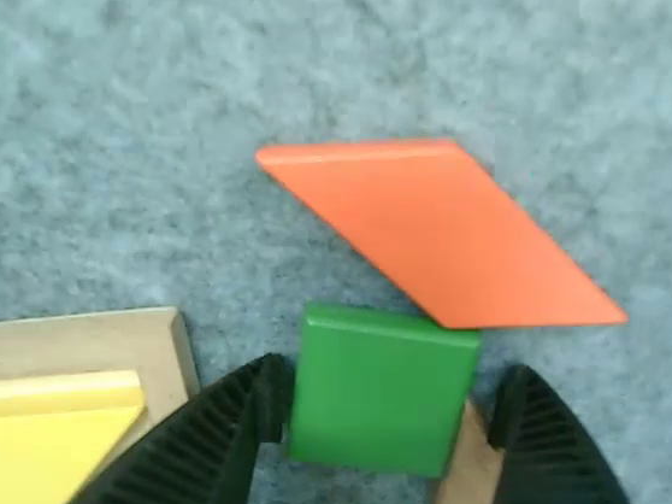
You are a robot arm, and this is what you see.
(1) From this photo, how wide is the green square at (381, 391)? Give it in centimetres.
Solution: Around 3.5 cm, I'd say.
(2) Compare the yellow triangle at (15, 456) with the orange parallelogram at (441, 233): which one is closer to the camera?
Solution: The nearer one is the orange parallelogram.
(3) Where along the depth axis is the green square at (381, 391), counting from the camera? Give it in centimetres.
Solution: Depth: 11.0 cm.
